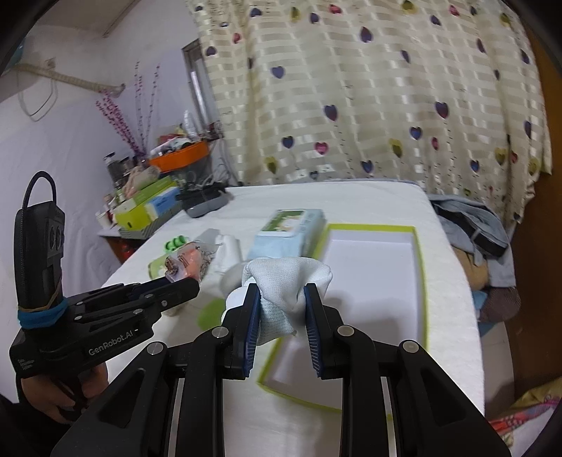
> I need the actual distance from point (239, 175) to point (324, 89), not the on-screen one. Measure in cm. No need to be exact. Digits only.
45
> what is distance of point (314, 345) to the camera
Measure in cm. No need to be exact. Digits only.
8
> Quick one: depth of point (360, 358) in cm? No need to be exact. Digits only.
6
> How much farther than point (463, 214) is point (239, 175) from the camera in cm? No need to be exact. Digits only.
32
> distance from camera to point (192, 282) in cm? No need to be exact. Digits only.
17
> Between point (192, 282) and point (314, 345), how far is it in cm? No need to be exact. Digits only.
13
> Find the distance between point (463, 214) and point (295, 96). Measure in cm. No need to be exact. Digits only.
68
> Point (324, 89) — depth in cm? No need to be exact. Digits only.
62
